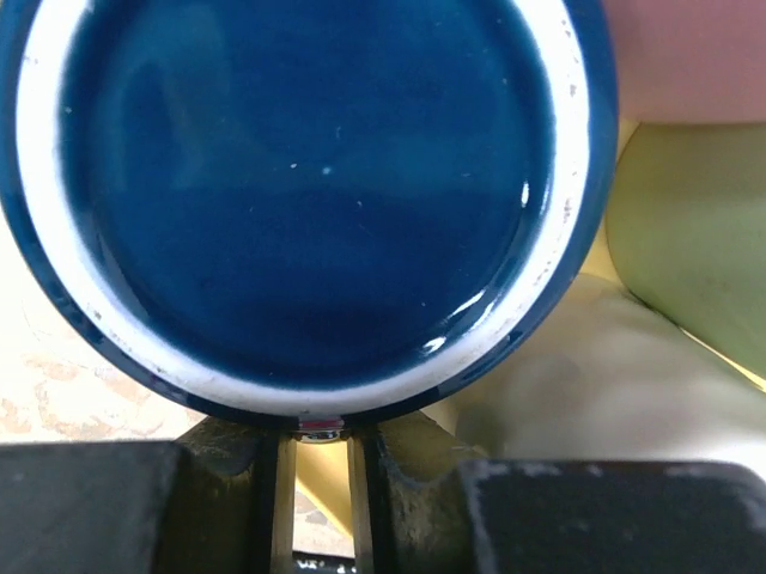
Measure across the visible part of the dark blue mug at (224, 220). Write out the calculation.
Actual size ≈ 9.0 cm
Edges: (8, 220), (600, 220)
Size in the image = 600 - 8 = 592 px
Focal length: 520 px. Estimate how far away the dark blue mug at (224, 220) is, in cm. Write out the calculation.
Depth = focal length * actual size / size in the image = 520 * 9.0 / 592 = 7.9 cm
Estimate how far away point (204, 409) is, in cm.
8.8
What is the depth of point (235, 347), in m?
0.086
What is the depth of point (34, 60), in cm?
7.0
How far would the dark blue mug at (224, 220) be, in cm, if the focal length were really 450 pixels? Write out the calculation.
Depth = focal length * actual size / size in the image = 450 * 9.0 / 592 = 6.8 cm
